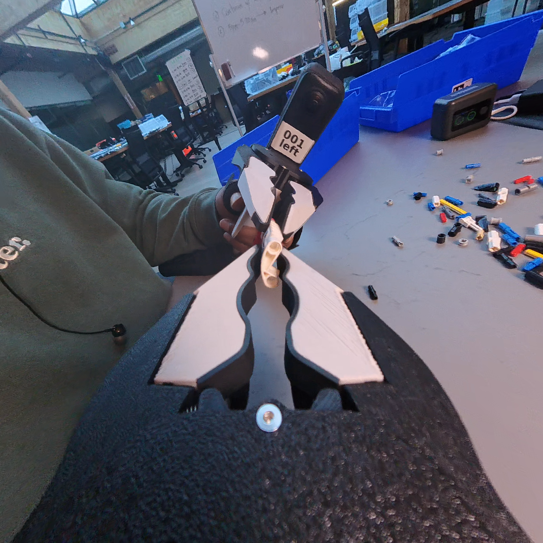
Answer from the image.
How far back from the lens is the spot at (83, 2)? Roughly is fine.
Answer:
Depth: 190 inches.
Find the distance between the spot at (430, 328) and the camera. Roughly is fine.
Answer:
Looks like 7 inches.
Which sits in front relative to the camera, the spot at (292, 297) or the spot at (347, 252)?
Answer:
The spot at (292, 297).
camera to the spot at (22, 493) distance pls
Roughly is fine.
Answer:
The depth is 6 inches.
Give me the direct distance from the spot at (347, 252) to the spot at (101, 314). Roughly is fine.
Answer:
My estimate is 11 inches.
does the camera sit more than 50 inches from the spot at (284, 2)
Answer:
Yes
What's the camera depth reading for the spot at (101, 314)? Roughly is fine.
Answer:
Maybe 10 inches.
